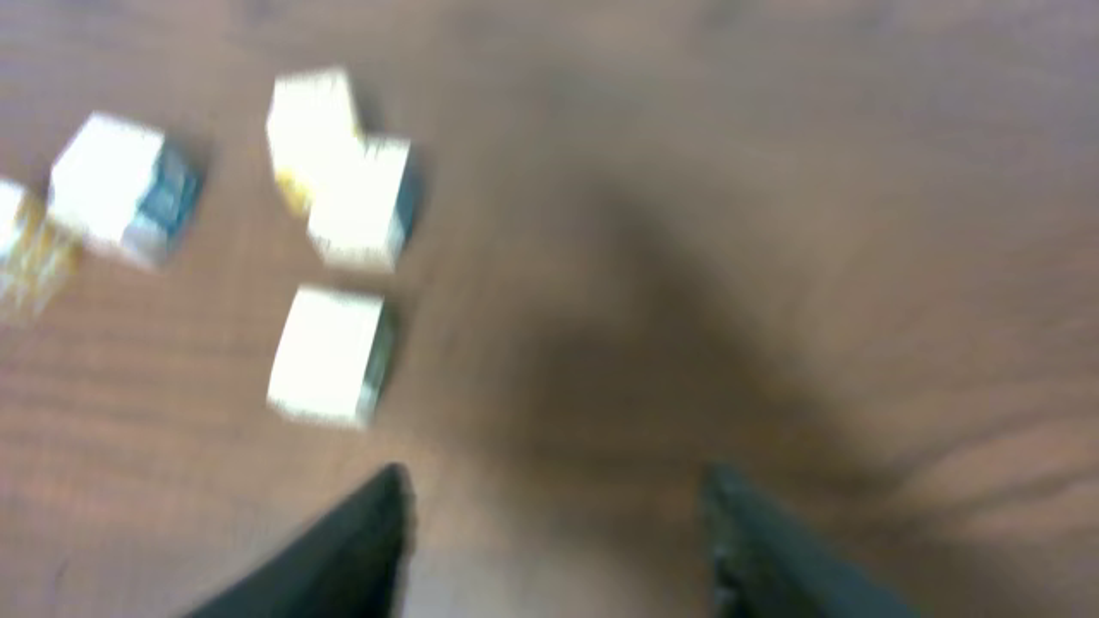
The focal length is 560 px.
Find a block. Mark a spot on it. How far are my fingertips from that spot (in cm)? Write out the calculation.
Where the fingertips would meet: pixel (543, 511), depth ≈ 9.5 cm
Block: pixel (333, 352), depth ≈ 19.9 cm
Ahead = object depth - fingertip depth = 19.9 - 9.5 = 10.4 cm
Right of the fingertips ≈ -7.5 cm
Down from the fingertips ≈ -1.8 cm
Total distance = sqrt(ahead^2 + right^2 + down^2) = sqrt(10.4^2 + (-7.5)^2 + (-1.8)^2) = 12.9 cm
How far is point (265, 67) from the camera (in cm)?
28.2
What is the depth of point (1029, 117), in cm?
31.8
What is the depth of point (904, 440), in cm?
23.3
